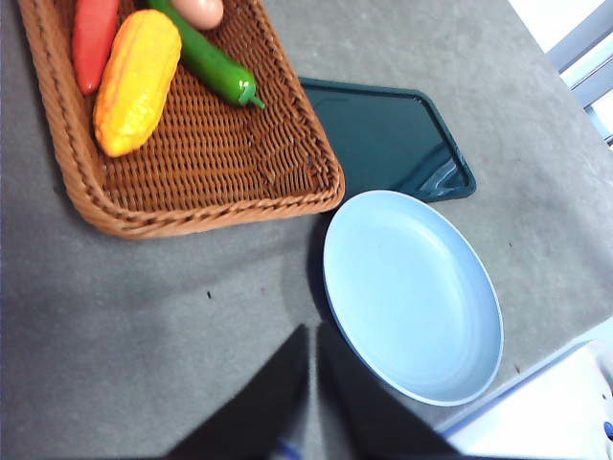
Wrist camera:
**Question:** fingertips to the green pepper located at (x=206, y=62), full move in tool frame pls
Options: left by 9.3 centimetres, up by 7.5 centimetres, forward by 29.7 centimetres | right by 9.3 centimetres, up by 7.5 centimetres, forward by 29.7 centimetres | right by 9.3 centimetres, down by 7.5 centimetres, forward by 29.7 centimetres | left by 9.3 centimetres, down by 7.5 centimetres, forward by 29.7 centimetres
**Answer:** left by 9.3 centimetres, up by 7.5 centimetres, forward by 29.7 centimetres

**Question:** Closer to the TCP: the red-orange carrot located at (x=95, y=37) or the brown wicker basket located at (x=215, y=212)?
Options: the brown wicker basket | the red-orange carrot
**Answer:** the brown wicker basket

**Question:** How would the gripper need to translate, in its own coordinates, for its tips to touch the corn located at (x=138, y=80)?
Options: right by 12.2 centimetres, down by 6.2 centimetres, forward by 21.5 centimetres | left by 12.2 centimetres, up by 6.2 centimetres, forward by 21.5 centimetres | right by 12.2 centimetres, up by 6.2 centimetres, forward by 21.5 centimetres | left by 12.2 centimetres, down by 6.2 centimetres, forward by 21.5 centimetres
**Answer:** left by 12.2 centimetres, up by 6.2 centimetres, forward by 21.5 centimetres

